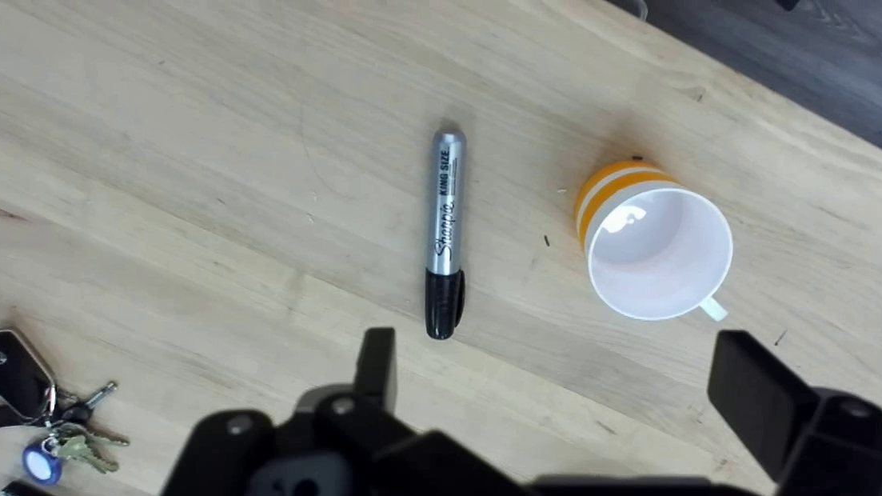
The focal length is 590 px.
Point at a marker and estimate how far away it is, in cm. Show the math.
Location: (447, 232)
Endpoints: (444, 339), (445, 126)
Size in pixels = √((445 − 444)² + (339 − 126)²) = 213 px
True size ≈ 14.1 cm
Distance = focal length × true size / size in pixels = 590 × 14.1 / 213 = 39.1 cm
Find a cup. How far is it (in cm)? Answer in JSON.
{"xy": [650, 244], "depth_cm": 37.6}
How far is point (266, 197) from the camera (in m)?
0.390
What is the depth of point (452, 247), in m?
0.376
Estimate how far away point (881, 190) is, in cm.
36.2
